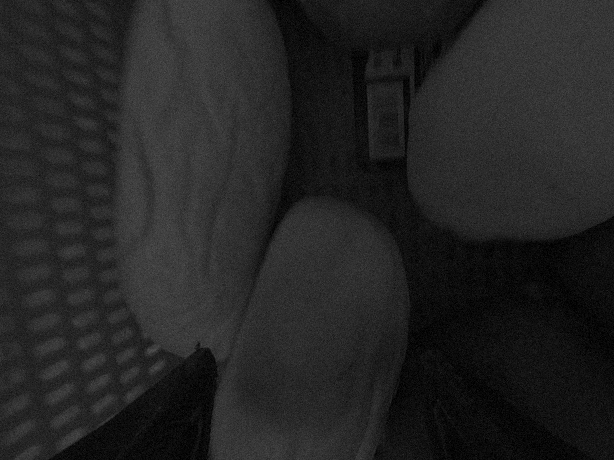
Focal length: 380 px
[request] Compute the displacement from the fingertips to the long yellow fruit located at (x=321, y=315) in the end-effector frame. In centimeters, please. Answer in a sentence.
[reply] Shift 0.1 centimeters to the right, 1.2 centimeters up and 0.5 centimeters forward.
